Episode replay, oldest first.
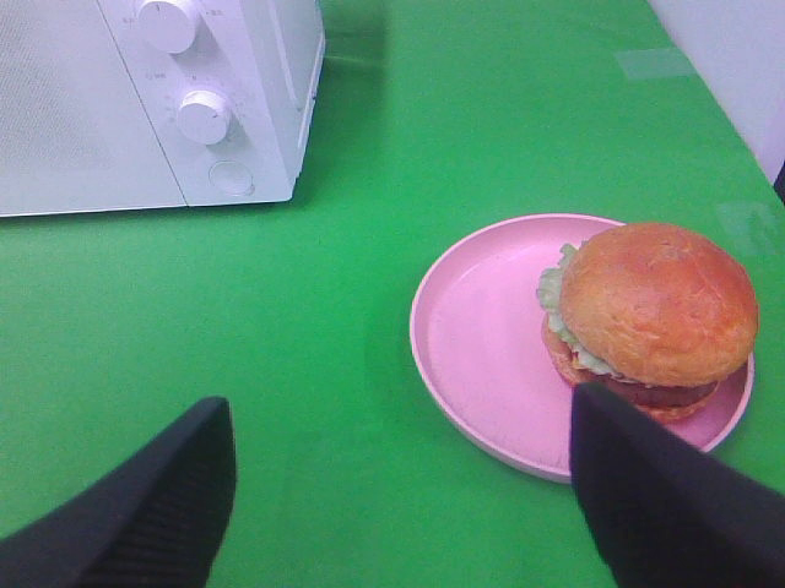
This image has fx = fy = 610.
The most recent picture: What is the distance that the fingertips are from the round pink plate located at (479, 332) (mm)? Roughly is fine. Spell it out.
three hundred fourteen millimetres
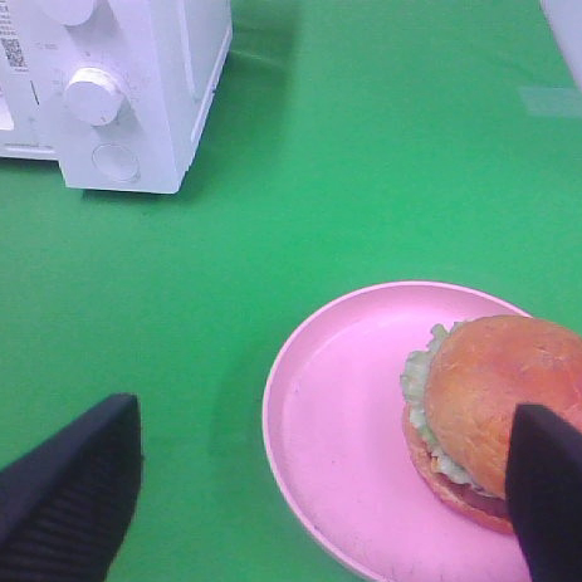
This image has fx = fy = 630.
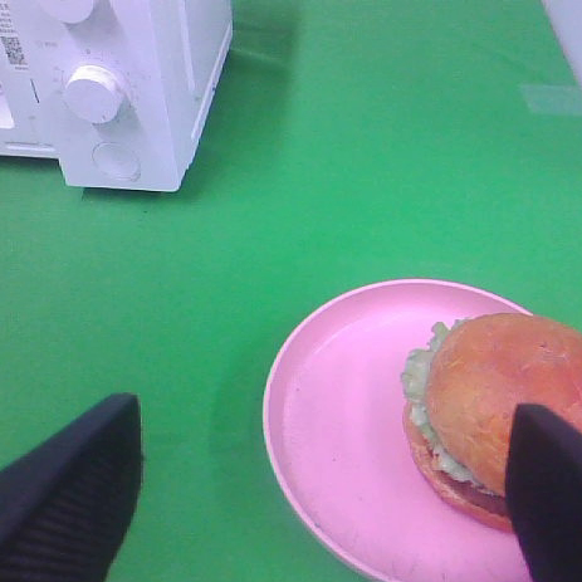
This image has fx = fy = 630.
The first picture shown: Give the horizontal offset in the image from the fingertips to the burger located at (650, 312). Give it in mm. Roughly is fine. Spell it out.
one hundred thirty-eight millimetres right
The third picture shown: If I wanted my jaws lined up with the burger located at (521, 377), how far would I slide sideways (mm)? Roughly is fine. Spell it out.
ninety-one millimetres right
